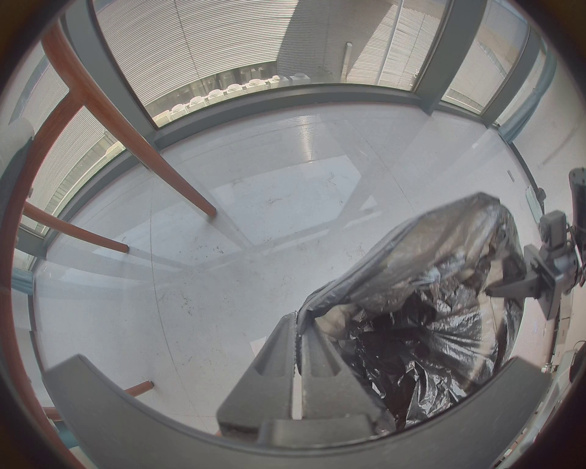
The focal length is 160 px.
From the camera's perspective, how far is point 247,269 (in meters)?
0.367

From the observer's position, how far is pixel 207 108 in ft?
1.600

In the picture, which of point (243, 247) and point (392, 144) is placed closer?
point (243, 247)

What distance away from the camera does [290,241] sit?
0.389m

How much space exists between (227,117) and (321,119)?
37.0 centimetres

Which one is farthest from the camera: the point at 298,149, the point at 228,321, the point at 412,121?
the point at 412,121

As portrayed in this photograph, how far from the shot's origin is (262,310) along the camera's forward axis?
33.8 cm

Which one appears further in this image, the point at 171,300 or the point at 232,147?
the point at 232,147

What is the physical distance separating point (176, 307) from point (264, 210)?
349mm

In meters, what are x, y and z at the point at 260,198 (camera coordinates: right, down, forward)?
(-0.091, -0.098, 0.425)

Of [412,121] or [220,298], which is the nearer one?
[220,298]

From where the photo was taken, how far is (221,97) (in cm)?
48.4

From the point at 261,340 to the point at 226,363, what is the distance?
0.112 m

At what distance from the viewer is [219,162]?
0.464 m

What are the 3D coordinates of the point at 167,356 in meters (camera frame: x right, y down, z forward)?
(-0.336, 0.326, 0.285)

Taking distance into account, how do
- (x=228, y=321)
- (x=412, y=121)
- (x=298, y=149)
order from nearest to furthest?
(x=228, y=321), (x=298, y=149), (x=412, y=121)

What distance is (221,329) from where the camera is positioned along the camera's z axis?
0.321 metres

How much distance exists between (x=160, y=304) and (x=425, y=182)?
94.0 centimetres

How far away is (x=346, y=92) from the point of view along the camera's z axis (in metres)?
0.544

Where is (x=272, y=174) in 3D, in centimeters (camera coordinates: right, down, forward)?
(-6.1, -17.6, 45.0)

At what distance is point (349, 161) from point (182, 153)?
0.600 m

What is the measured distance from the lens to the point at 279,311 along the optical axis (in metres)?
0.339

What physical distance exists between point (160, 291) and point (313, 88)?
93.4 cm
